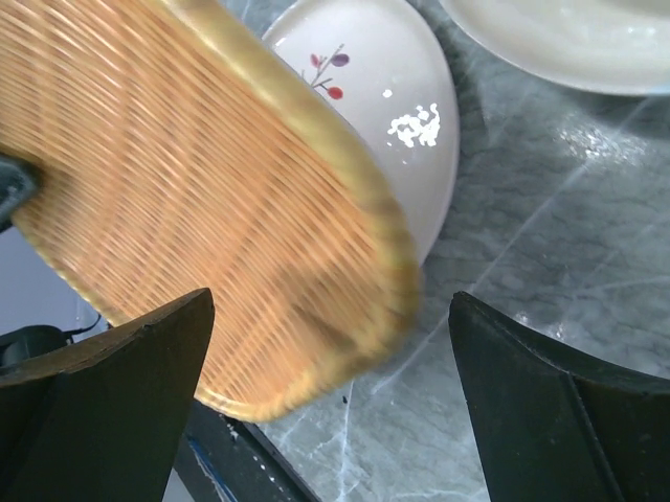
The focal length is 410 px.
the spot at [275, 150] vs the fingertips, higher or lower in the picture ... Higher
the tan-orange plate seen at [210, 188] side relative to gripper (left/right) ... Left
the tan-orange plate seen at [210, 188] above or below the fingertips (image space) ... Above
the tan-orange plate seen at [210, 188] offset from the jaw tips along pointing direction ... 2 cm
